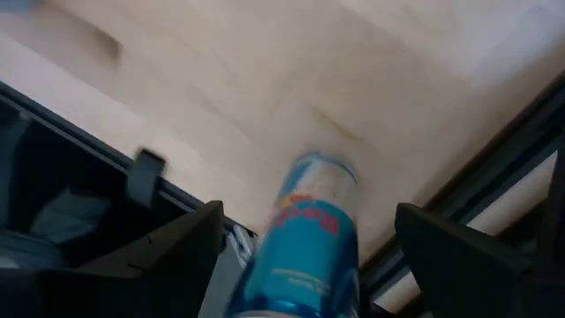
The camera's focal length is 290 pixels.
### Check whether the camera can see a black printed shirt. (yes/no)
no

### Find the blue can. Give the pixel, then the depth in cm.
(305, 256), 13.2 centimetres

